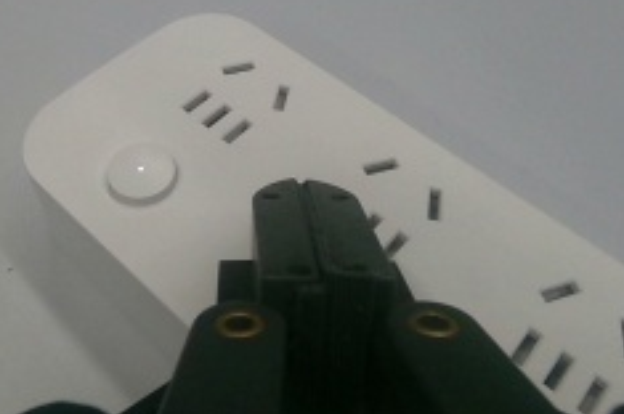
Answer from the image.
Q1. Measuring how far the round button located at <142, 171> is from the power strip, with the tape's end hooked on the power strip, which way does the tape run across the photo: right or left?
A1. left

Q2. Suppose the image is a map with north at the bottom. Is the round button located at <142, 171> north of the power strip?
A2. no

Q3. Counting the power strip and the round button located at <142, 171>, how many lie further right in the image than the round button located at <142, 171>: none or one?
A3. one

